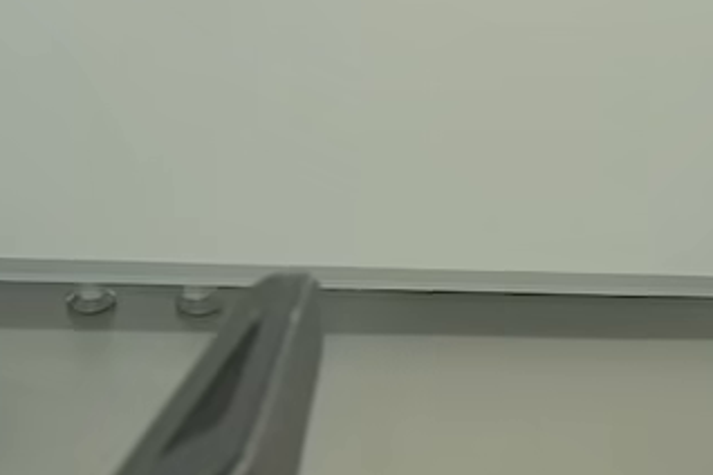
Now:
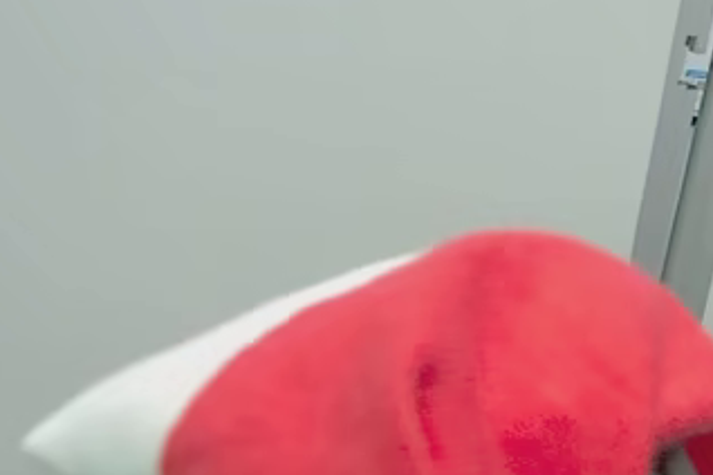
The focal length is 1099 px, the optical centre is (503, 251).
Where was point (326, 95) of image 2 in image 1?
out of view
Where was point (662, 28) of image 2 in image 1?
out of view
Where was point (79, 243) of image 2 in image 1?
out of view
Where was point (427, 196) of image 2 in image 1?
out of view
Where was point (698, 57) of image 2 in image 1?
out of view
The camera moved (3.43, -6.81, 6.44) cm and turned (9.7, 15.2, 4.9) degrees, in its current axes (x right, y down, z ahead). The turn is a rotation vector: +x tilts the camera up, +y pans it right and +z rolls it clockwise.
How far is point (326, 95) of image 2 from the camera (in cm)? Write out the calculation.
Match in image 1: out of view, so can't triangulate
Estimated depth ≈ 68.7 cm
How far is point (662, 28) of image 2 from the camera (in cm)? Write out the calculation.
Match in image 1: out of view, so can't triangulate
Estimated depth ≈ 76.1 cm
